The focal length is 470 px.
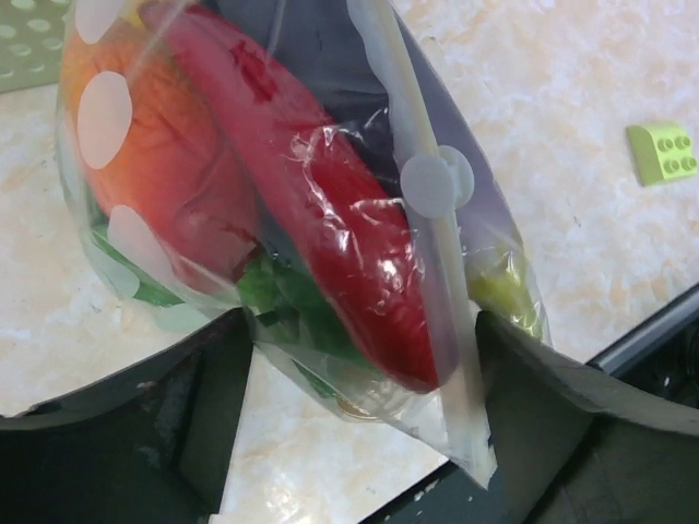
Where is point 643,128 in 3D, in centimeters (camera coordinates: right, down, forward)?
(21.7, -9.8, 34.0)

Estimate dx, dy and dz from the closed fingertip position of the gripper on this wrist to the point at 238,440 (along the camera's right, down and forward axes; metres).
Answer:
(-0.065, 0.080, 0.115)

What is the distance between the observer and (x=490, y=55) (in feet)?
1.11

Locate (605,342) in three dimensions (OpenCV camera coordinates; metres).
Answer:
(0.178, 0.056, 0.321)

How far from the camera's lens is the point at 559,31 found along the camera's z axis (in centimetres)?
35.5

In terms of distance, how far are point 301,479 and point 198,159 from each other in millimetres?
207

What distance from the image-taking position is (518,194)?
0.33m

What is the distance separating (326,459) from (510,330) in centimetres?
18.9

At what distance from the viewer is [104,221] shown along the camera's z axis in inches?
5.85

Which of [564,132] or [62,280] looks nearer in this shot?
[62,280]

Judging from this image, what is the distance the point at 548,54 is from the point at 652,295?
7.65 inches

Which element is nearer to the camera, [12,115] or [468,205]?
[468,205]

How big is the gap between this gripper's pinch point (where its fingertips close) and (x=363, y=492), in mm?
169

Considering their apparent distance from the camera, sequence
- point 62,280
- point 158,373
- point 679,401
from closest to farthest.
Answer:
point 158,373 < point 62,280 < point 679,401

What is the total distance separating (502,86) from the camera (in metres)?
0.34

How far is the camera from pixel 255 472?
0.863ft

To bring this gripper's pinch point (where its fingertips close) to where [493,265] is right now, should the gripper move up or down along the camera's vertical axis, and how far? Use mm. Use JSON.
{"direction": "up", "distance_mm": 18}

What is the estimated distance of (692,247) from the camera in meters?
0.35

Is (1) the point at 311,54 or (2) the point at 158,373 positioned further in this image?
(1) the point at 311,54

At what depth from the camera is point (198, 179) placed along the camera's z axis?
127mm

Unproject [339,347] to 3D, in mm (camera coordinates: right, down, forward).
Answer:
(-3, 22, 122)

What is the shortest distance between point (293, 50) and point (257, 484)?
229 mm

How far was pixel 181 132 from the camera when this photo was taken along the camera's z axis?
0.13m

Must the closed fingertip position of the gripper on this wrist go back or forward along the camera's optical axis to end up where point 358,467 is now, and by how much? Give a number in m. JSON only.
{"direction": "forward", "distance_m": 0.126}

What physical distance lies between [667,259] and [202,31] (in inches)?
14.02

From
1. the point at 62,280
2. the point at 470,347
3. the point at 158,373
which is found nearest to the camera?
the point at 158,373

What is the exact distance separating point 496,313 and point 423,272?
0.03 m
